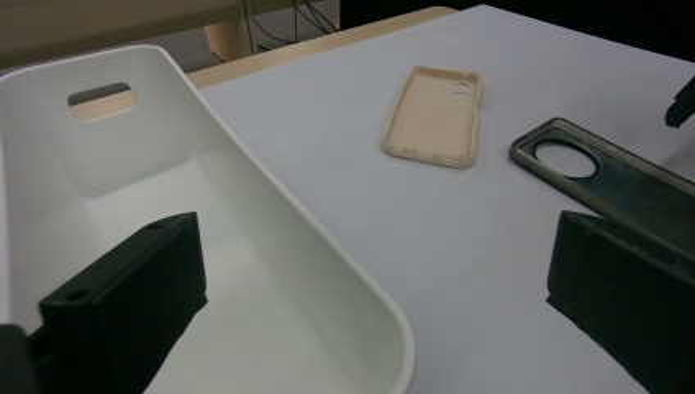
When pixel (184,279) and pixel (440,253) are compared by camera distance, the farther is pixel (440,253).
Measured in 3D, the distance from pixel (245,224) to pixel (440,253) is 13 centimeters.
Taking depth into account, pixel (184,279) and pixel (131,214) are 22 centimeters apart.
